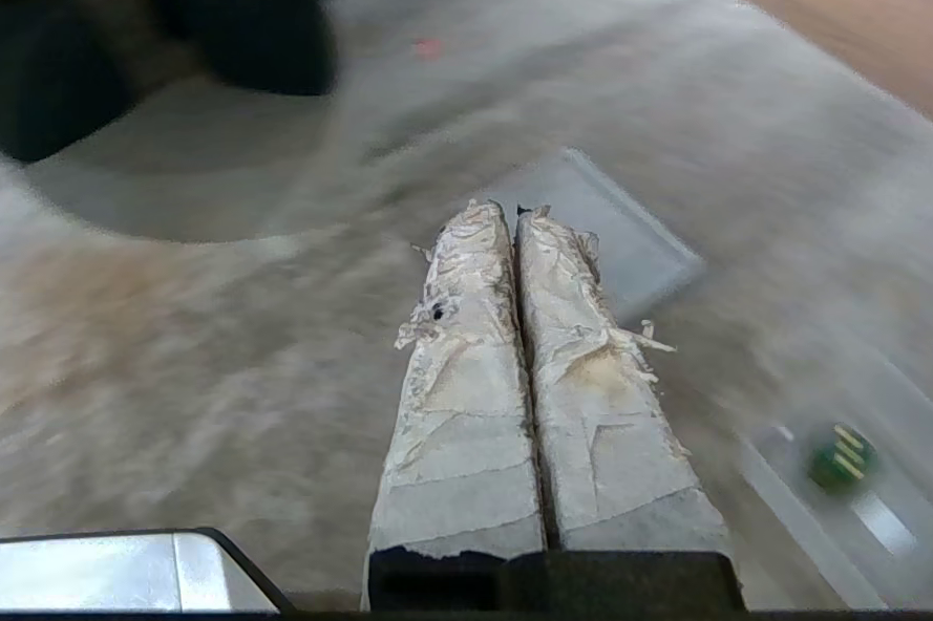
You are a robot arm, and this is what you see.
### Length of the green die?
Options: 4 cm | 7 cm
7 cm

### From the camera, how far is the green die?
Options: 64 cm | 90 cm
64 cm

